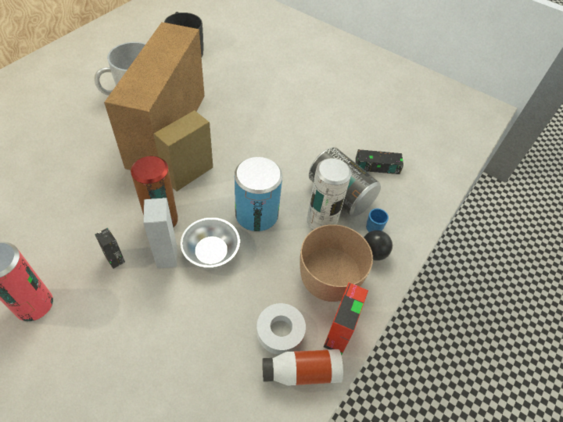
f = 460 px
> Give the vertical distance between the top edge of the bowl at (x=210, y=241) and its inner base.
0.025 m
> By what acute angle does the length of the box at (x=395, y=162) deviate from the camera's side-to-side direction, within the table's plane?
3 deg
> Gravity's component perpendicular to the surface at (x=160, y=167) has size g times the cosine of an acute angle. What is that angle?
2 deg
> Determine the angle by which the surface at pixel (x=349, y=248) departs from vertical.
8 deg
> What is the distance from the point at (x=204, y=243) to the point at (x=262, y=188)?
0.143 m
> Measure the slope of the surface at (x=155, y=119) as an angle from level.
90 deg
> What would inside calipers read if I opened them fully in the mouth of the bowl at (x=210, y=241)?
0.086 m
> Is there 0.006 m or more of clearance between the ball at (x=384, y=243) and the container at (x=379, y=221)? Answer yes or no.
Yes
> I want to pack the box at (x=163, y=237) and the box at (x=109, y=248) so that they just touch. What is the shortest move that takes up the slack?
0.049 m
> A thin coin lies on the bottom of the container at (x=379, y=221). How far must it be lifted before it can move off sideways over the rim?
0.030 m
